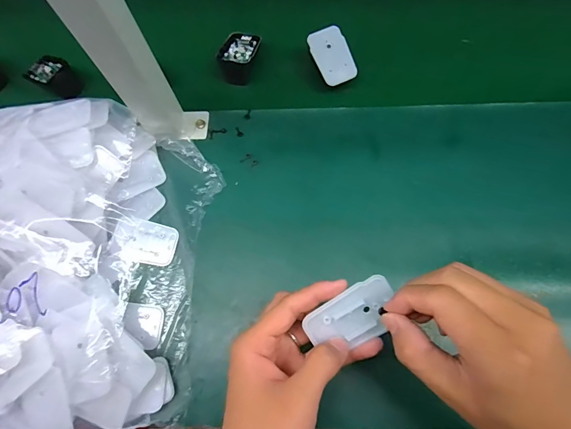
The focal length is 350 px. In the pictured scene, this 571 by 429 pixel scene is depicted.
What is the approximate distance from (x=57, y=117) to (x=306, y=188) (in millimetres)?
280

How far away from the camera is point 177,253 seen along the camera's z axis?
14.95 inches

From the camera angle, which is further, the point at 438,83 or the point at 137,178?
the point at 438,83

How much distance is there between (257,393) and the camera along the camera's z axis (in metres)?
0.23

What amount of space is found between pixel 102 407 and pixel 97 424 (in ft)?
0.04

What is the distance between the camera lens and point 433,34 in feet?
2.37

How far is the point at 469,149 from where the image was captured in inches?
15.90

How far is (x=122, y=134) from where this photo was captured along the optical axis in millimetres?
385

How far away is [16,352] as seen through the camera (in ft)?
1.00

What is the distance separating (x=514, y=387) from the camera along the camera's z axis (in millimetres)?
175

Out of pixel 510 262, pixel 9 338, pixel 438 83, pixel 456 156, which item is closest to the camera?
pixel 9 338

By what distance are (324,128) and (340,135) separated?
2.1cm

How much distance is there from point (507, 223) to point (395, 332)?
23.2 centimetres

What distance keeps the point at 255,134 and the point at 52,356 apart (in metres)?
0.30

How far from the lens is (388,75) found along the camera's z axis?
2.427 ft

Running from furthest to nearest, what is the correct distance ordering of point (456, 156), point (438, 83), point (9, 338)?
1. point (438, 83)
2. point (456, 156)
3. point (9, 338)

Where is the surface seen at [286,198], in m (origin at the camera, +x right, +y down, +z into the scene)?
(0.001, -0.018, 0.394)

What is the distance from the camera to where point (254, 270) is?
0.38m

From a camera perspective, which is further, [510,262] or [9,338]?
[510,262]

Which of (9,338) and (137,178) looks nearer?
(9,338)

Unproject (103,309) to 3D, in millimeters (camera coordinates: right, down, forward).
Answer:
(-151, 79, 291)

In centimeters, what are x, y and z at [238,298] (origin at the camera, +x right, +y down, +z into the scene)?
(-5.0, 8.9, 37.1)

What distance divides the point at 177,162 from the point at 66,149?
0.372ft
